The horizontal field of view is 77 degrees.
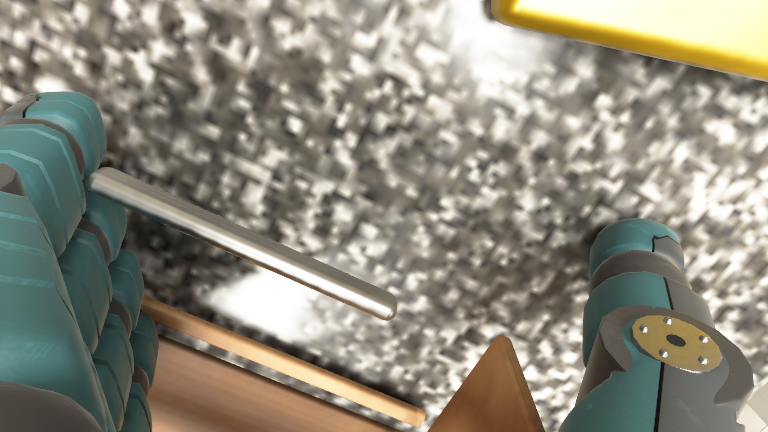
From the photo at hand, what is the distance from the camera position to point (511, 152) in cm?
17.2

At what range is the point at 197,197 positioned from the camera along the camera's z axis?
0.18m

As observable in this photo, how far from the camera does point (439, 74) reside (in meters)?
0.16

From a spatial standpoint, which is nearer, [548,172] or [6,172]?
[6,172]

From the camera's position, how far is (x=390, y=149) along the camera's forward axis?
0.17 metres

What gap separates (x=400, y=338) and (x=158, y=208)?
0.377ft

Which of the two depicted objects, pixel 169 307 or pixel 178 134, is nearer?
pixel 178 134

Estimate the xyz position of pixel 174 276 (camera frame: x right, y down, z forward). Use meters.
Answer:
(-0.084, 0.024, 0.193)

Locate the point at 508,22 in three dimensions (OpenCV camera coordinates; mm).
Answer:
(36, -56, 140)

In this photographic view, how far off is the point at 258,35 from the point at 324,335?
4.69 inches

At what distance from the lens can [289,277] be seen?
13.2cm

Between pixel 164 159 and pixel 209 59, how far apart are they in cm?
4.0

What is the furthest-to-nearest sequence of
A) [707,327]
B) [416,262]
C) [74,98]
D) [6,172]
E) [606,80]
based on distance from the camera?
[416,262], [606,80], [74,98], [707,327], [6,172]

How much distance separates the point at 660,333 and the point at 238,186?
0.461 feet

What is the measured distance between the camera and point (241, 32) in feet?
0.52

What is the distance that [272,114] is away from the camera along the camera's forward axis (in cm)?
16.8

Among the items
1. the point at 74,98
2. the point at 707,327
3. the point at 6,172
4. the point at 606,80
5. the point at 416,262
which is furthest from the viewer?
the point at 416,262

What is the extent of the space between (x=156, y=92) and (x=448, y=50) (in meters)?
0.10

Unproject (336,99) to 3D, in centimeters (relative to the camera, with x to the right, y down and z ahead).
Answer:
(-1.6, -4.0, 16.6)

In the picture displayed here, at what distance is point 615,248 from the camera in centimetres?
15.8

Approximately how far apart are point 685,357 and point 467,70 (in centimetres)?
10.5

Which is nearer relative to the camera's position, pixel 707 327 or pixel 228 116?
pixel 707 327

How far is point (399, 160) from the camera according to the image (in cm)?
17.3
